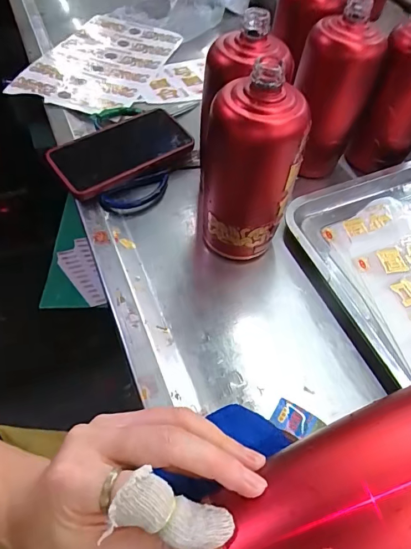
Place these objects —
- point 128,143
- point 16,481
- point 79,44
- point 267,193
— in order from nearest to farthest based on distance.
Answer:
point 16,481 → point 267,193 → point 128,143 → point 79,44

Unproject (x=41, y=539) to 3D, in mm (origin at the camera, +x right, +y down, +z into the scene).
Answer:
(-88, 142, 219)

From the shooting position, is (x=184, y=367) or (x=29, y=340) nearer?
(x=184, y=367)

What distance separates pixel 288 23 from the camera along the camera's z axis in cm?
52.3

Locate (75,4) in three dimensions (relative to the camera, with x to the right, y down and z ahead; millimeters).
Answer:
(-289, -599, 908)

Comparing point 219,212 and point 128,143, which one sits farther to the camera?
point 128,143

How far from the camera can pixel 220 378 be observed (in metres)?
0.360

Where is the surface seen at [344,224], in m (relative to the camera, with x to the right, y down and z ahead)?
(0.161, -0.058, 0.474)

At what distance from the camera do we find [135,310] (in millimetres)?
391

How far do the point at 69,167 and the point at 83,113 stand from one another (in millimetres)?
88

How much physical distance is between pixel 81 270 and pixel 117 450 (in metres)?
0.556

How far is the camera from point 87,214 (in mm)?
459

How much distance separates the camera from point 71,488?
0.639 feet

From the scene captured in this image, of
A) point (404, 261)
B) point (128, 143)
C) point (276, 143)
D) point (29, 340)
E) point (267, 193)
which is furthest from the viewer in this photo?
point (29, 340)

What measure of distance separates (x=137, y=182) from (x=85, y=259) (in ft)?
0.957

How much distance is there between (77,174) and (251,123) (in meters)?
0.316

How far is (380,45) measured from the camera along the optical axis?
0.421 meters

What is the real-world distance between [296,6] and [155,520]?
22.40 inches

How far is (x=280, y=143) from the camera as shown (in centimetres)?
32.5

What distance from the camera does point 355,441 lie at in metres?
0.223

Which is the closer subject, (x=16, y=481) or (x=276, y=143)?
(x=16, y=481)

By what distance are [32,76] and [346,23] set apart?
0.461 metres

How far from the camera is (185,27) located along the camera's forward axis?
846 millimetres
